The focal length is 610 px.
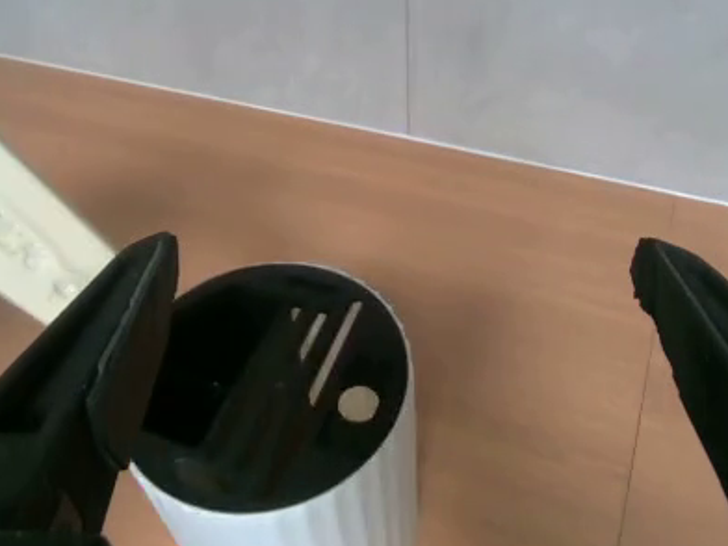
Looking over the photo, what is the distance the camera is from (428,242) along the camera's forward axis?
65.2cm

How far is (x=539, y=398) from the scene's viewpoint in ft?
1.674

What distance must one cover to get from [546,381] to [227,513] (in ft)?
1.118

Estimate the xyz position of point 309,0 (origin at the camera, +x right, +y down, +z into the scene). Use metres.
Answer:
(-0.060, -0.302, 0.666)

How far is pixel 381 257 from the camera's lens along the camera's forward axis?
0.641 m

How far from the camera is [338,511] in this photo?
0.273 metres

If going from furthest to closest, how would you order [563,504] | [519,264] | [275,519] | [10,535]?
1. [519,264]
2. [563,504]
3. [275,519]
4. [10,535]

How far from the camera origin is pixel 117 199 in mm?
750

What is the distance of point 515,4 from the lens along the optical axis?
568 mm

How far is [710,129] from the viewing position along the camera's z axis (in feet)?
1.867

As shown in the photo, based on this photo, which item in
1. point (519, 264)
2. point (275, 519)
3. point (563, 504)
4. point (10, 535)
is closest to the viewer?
point (10, 535)

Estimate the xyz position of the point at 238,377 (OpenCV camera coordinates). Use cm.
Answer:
(-6.2, 5.2, 30.3)

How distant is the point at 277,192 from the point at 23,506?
2.221 feet

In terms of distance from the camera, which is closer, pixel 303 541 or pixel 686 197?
pixel 303 541

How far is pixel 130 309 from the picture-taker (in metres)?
0.105

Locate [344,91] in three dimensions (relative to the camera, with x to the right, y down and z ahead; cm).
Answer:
(-2.3, -22.1, 73.5)

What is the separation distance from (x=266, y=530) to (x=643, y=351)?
0.399 m

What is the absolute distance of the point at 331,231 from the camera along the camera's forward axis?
676 mm

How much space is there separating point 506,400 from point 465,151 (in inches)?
12.95

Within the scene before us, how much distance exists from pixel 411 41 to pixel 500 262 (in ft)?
0.836

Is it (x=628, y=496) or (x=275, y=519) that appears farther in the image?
(x=628, y=496)

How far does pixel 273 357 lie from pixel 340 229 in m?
0.384

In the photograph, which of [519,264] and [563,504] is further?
[519,264]
